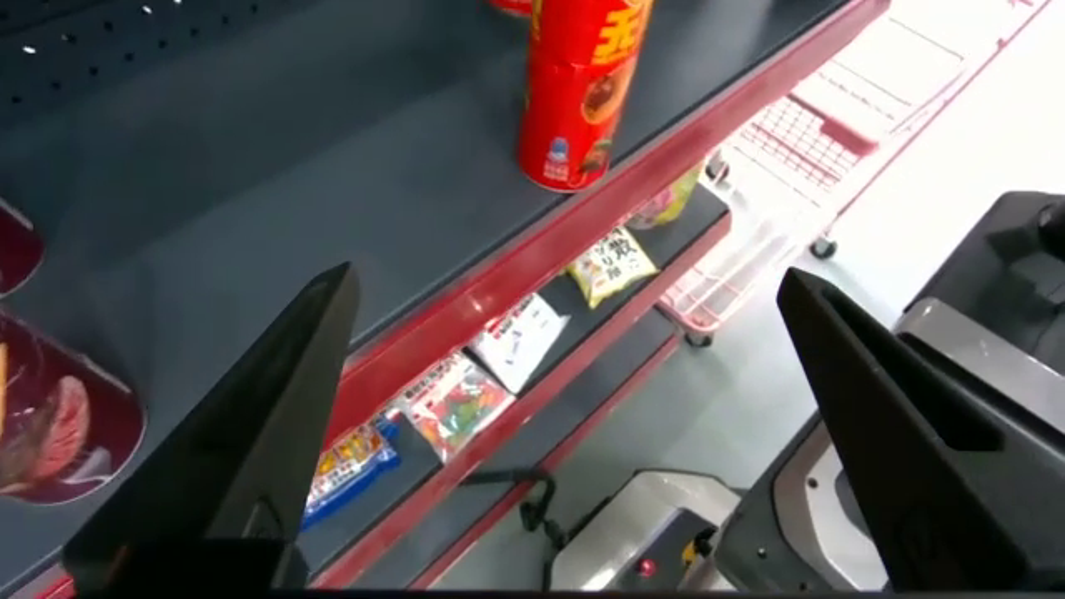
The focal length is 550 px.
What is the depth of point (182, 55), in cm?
41.7
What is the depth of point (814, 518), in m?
0.369
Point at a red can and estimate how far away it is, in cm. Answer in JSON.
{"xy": [586, 32], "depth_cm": 27.9}
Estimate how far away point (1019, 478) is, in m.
0.074
